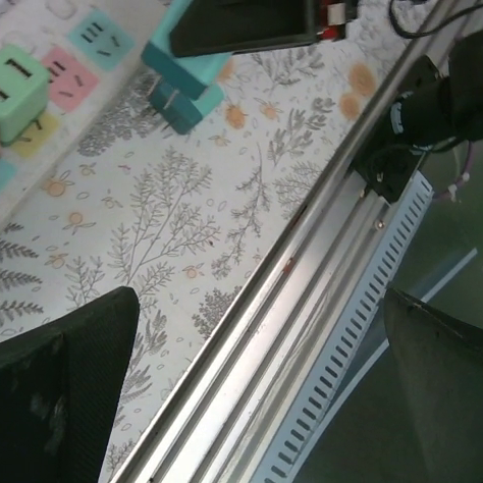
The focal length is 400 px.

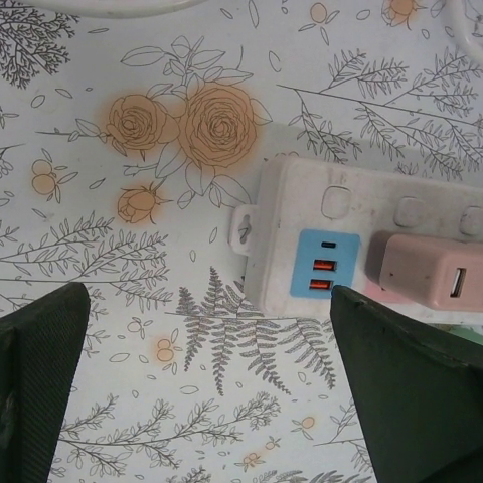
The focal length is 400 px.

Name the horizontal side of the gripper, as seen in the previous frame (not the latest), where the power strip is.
left
